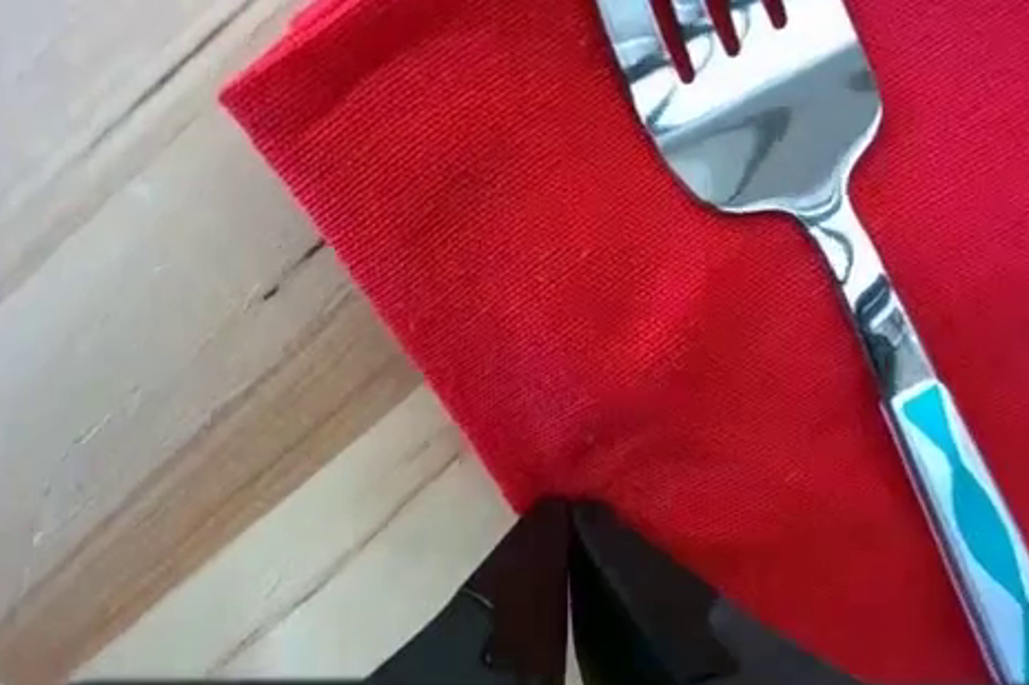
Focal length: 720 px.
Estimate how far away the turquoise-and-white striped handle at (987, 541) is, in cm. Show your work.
True span ≈ 1.0 cm
Opposite edges: (948, 561), (1014, 528)
Span in the image = sqrt((1014 - 948)^2 + (561 - 528)^2) = 74 px
Depth = focal length * true span / span in the image = 720 * 1.0 / 74 = 9.7 cm
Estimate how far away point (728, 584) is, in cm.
10.6
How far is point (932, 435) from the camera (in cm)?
9.9
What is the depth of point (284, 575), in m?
0.11
